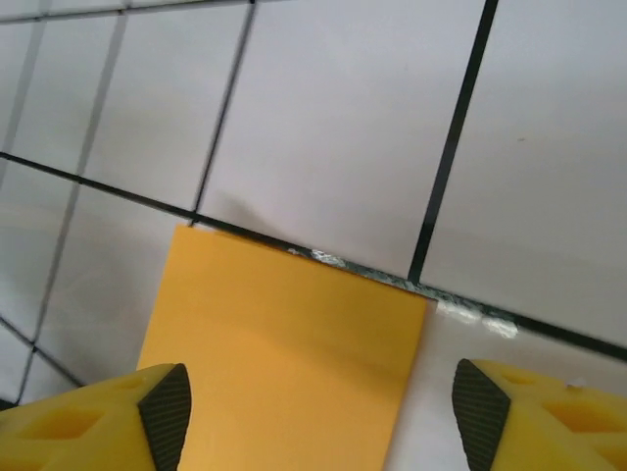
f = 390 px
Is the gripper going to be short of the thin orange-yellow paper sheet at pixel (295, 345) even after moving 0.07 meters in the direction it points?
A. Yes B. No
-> B
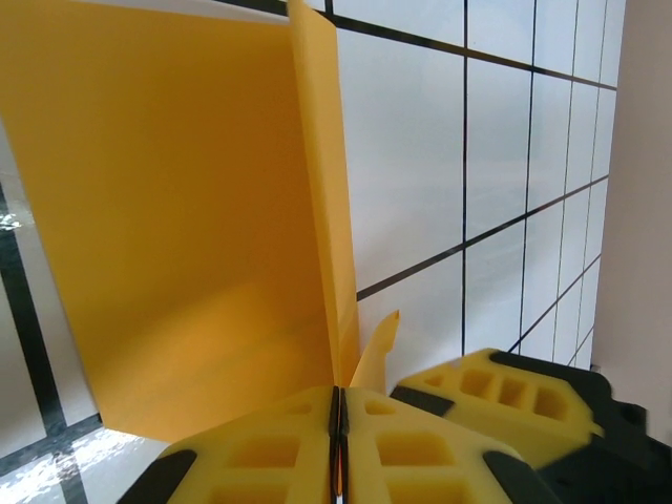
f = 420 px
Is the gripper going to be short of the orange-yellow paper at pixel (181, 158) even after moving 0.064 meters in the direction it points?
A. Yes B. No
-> B
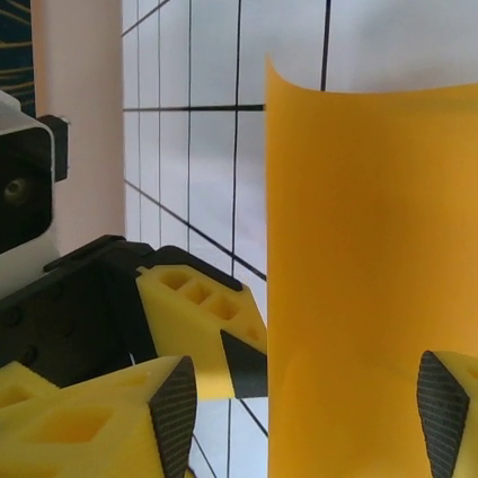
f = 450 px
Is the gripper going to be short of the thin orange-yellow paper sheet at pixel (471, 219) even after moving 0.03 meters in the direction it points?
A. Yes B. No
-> A
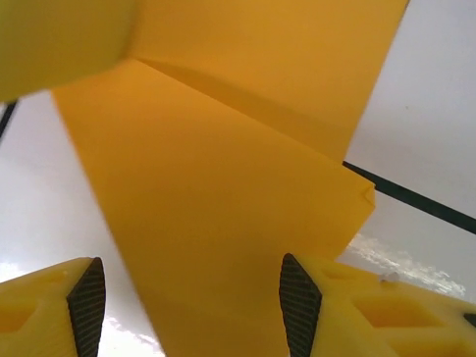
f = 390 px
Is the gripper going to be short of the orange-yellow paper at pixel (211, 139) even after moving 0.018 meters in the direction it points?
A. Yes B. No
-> A
